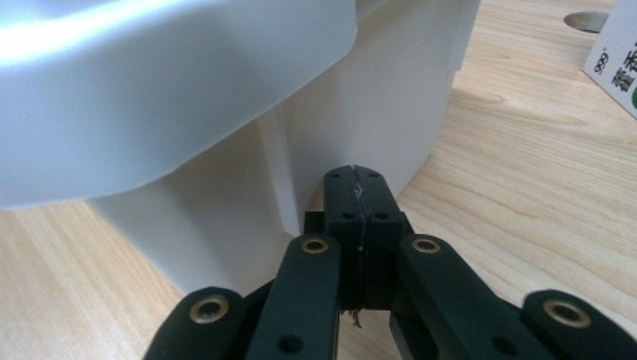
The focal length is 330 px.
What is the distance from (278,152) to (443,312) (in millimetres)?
50

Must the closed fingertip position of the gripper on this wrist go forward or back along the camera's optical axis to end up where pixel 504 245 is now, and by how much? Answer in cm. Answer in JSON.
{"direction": "forward", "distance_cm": 4.6}

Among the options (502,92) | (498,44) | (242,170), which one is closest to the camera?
(242,170)

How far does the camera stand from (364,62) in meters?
0.09

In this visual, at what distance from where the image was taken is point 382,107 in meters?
0.11

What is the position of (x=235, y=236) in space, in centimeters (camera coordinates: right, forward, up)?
(-2.2, 8.6, -1.5)

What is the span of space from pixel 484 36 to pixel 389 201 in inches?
11.54

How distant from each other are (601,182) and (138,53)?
0.23m

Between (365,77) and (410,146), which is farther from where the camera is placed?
(410,146)

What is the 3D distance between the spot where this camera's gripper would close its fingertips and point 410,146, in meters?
0.07

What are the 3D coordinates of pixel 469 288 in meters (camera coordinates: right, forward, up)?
(0.028, 0.059, -0.020)

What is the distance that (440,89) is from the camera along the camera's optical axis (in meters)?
0.17

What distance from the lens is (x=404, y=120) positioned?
0.474 feet

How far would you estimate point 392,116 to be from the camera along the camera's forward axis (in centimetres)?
12.6

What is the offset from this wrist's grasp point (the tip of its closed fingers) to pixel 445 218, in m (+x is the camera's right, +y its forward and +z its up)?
(0.058, 0.060, -0.014)

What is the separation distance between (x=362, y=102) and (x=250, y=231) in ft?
0.16

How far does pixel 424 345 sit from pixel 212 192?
0.06 metres

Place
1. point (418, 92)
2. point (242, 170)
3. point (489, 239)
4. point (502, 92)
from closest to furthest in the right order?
point (242, 170)
point (418, 92)
point (489, 239)
point (502, 92)

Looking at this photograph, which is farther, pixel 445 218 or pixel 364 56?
pixel 445 218

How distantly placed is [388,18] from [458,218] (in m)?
0.12

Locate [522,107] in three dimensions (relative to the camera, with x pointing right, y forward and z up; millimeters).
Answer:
(143, 228, 51)

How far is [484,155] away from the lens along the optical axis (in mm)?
200

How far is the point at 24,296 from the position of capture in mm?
160

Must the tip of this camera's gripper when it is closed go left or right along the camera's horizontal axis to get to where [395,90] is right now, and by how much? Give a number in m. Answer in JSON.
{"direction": "right", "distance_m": 0.019}

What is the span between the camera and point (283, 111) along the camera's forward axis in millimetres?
73

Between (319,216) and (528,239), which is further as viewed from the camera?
(528,239)

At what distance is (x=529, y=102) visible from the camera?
0.23 metres
